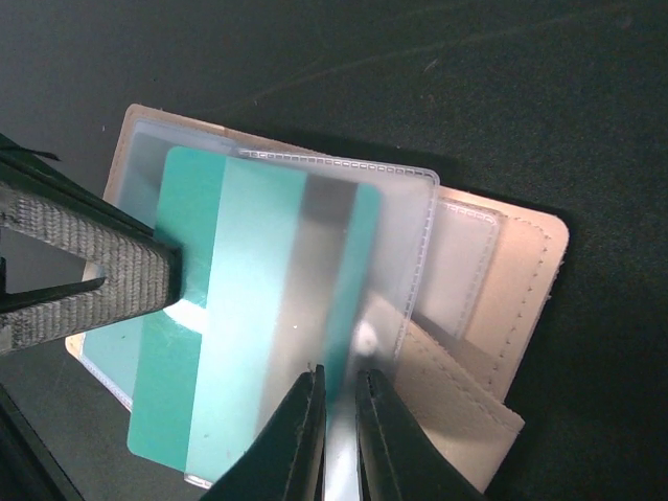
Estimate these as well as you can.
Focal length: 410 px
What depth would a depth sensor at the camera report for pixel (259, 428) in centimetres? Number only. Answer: 9.9
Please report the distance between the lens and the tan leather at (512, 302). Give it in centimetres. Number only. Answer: 8.4
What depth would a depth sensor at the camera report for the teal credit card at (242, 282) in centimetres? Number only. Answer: 10.0
